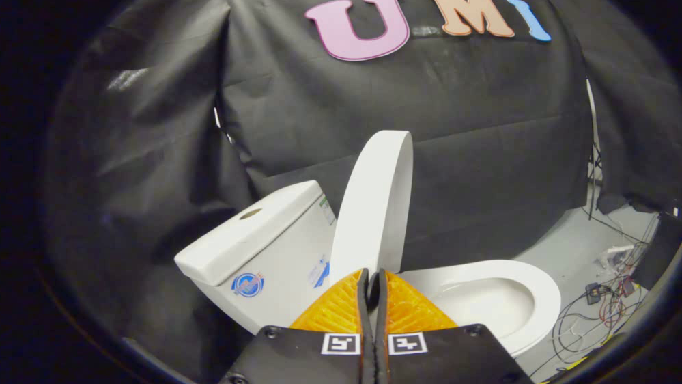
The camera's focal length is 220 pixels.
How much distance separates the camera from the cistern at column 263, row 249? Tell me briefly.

The cistern at column 263, row 249 is at a depth of 28.3 centimetres.

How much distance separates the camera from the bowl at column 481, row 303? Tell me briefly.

The bowl at column 481, row 303 is at a depth of 35.2 centimetres.

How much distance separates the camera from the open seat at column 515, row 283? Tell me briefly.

The open seat at column 515, row 283 is at a depth of 29.8 centimetres.

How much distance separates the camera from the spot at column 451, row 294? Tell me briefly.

The spot at column 451, row 294 is at a depth of 39.2 centimetres.

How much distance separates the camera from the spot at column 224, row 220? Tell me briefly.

The spot at column 224, row 220 is at a depth of 45.4 centimetres.

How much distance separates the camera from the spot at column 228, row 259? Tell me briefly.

The spot at column 228, row 259 is at a depth of 23.2 centimetres.

